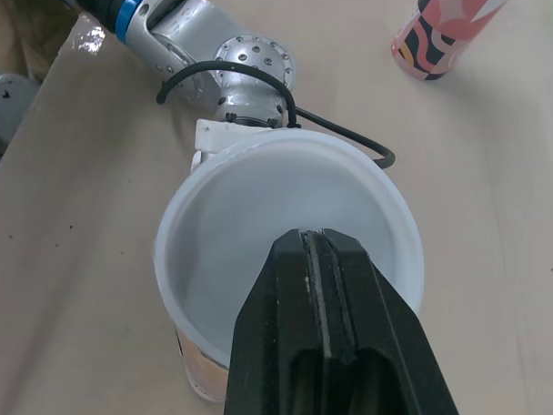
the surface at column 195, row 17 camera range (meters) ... 0.22
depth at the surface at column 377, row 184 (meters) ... 0.10
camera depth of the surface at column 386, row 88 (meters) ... 0.35
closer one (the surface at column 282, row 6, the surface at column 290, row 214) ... surface at column 290, row 214
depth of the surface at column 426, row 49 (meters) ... 0.32
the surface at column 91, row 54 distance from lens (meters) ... 0.28
